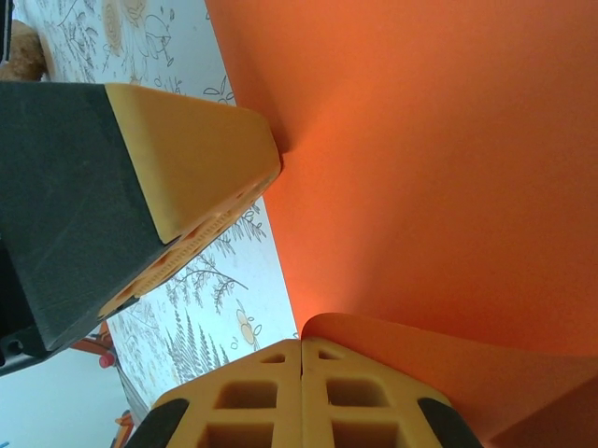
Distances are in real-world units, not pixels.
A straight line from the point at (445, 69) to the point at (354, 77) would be 2.1 cm long.
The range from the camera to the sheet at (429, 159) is 7.2 cm.
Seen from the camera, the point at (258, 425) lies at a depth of 5.9 cm.
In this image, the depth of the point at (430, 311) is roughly 8.1 cm.
